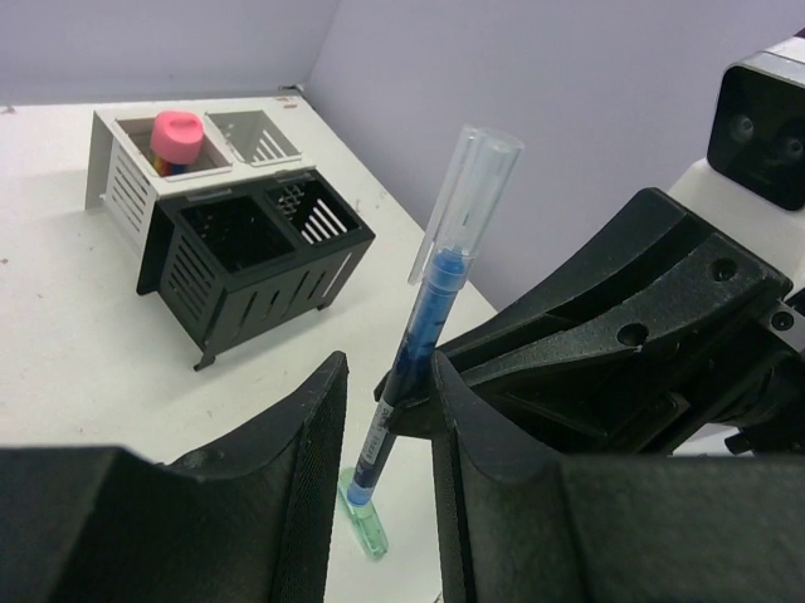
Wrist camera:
Q1. Is the gap between the fingertips and the pink highlighter located at [177, 137] smaller than 800 mm? Yes or no?
A1. yes

Q2. what's the side-to-side gap from the fingers to the blue pen located at [484, 156]
Answer in millimetres. Tell me briefly.
A2. Looks like 25 mm to the right.

Q3. Please report the left/right offset of the organizer located at [222, 277] from the gripper. Answer in millimetres. Tell me briefly.
A3. Something like 143 mm to the left.

Q4. From the tips of the fingers, how far forward along the approach axis is the organizer located at [222, 277]? Answer in millimetres. Tell me briefly.
A4. 201 mm along the approach axis.

Q5. Looking at this photo, what's the depth of the blue pen located at [484, 156]? Answer in millimetres. Tell me briefly.
A5. Around 110 mm.

